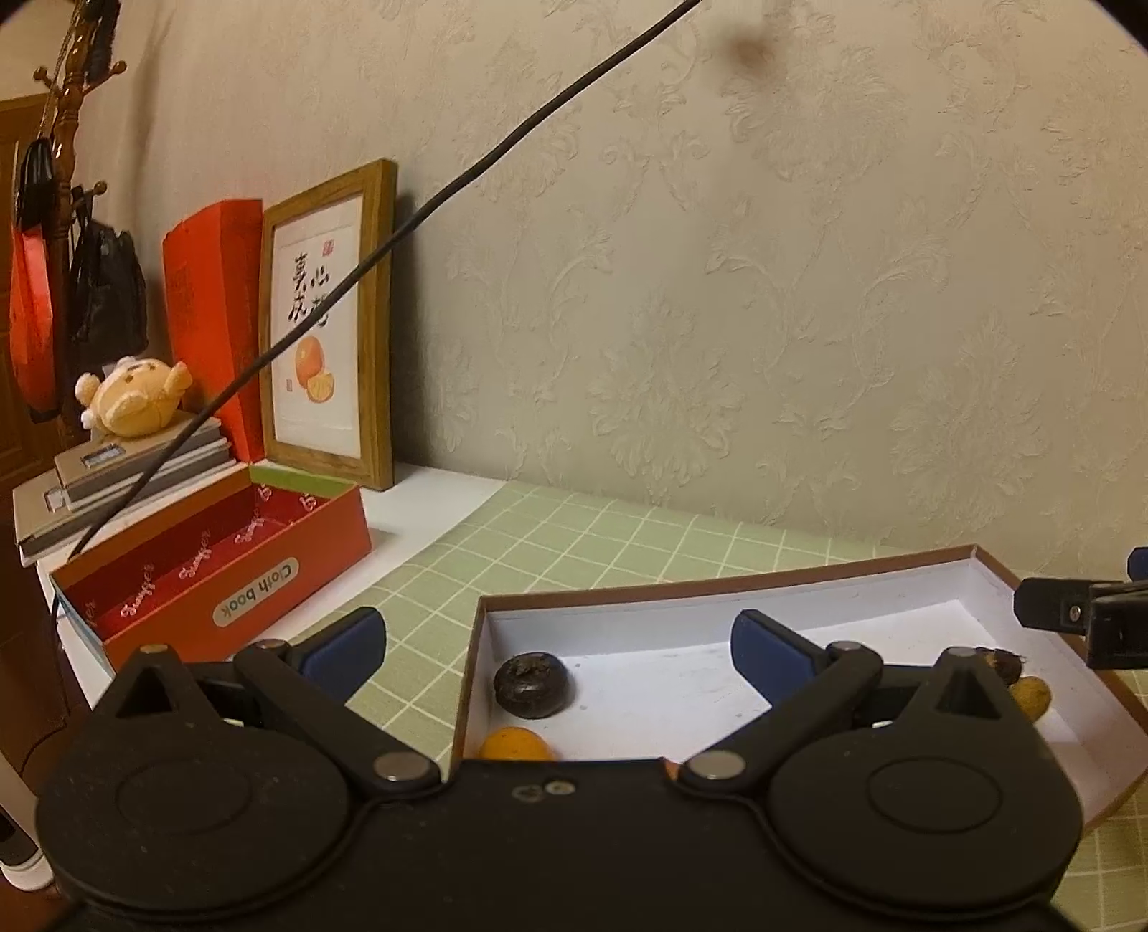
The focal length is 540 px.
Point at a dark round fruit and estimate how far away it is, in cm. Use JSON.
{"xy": [532, 684], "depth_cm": 25.6}
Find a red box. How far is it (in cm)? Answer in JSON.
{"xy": [213, 250], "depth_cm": 55.2}
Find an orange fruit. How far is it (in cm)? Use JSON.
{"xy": [511, 742], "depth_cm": 20.8}
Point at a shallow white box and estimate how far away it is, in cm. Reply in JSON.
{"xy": [659, 687], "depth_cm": 27.0}
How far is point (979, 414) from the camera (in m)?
0.324
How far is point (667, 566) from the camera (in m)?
0.381
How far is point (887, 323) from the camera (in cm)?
34.0
